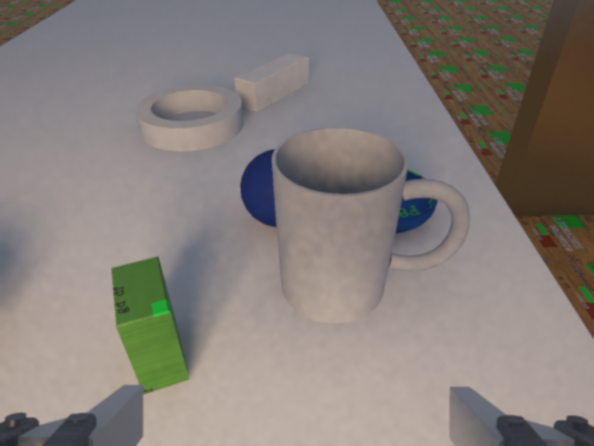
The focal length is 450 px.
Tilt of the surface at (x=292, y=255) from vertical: 1°
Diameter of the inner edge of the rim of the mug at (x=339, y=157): 6.7cm
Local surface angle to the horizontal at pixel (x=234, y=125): 90°
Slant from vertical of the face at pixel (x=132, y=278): 90°
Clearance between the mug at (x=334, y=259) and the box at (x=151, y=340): 6.5cm
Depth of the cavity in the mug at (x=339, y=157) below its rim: 8.9cm
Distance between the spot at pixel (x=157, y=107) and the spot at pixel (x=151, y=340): 32.2cm
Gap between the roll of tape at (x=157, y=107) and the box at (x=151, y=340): 21.0cm
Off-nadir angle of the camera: 52°
